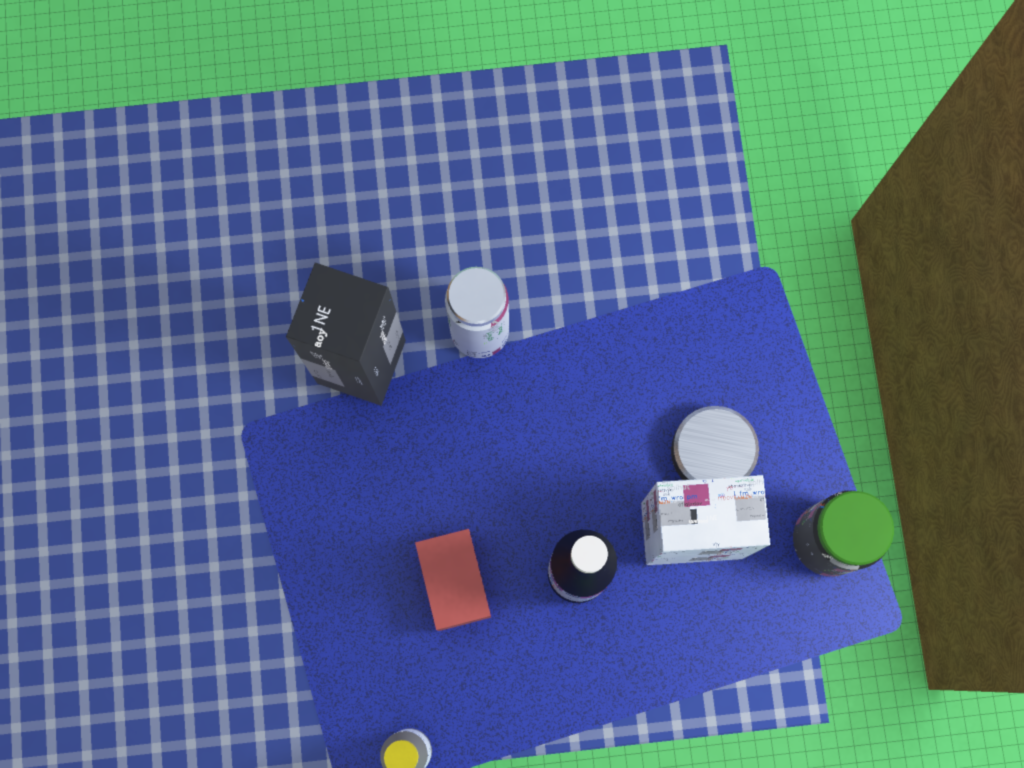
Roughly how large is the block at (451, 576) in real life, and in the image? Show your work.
True size ≈ 8.7 cm
Opposite edges: (442, 536), (463, 623)
Size in the image = √((463 − 442)² + (623 − 536)²) = 89 px
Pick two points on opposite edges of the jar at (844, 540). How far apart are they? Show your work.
True size ≈ 7.1 cm
Opposite edges: (830, 496), (855, 570)
Size in the image = √((855 − 830)² + (570 − 496)²) = 78 px
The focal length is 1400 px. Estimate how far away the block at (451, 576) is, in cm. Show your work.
Distance = focal length × true size / size in the image = 1400 × 8.7 / 89 = 136.9 cm
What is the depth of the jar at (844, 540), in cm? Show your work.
Distance = focal length × true size / size in the image = 1400 × 7.1 / 78 = 127.4 cm
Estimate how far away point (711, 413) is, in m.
1.406
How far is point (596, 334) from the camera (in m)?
1.458
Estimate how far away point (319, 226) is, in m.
1.483
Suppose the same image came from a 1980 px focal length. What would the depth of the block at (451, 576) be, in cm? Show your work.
Distance = focal length × true size / size in the image = 1980 × 8.7 / 89 = 193.6 cm
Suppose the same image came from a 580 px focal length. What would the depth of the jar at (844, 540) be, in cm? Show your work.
Distance = focal length × true size / size in the image = 580 × 7.1 / 78 = 52.8 cm
